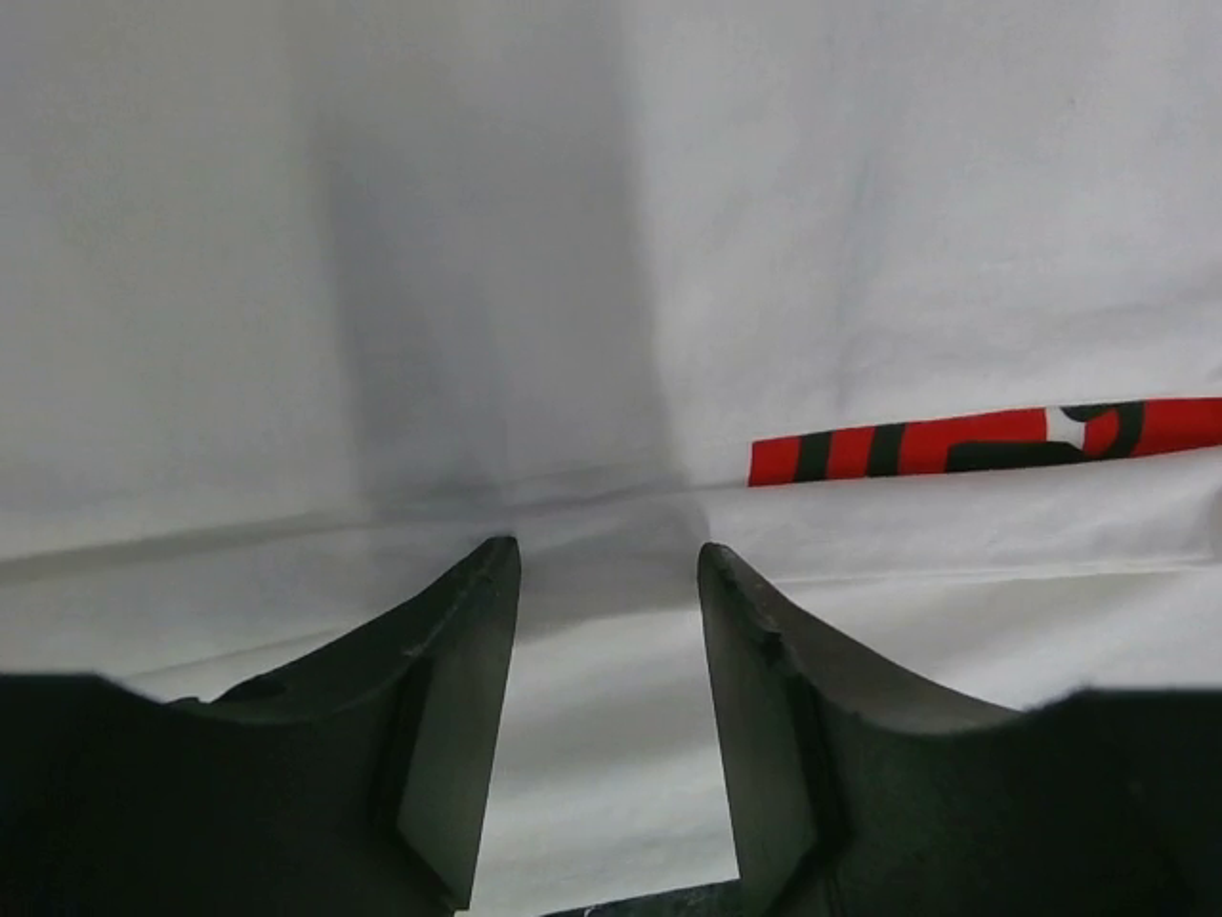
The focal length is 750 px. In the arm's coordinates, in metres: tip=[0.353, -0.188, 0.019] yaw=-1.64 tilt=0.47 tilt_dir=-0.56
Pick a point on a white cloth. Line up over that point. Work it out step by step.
White cloth: pixel (379, 285)
Spot straight below the gripper: (597, 544)
Offset right in the image ≈ -0.037 m
Offset up in the image ≈ 0.055 m
Image right, in the arm's axes = (cos(yaw), sin(yaw)) = (cos(-1.64), sin(-1.64)) = (-0.069, -0.998)
Image up, in the arm's axes = (-sin(yaw), cos(yaw)) = (0.998, -0.069)
Move = offset right · image right + offset up · image up = -0.037 · (-0.069, -0.998) + 0.055 · (0.998, -0.069) = (0.057, 0.033) m
Goal = tip + move = (0.353, -0.188) + (0.057, 0.033) = (0.410, -0.155) m
Length of the move = √(0.057² + 0.033²) = 0.066 m
Lined up before moving (within 0.02 m)? 0.066 ≥ 0.02, so no
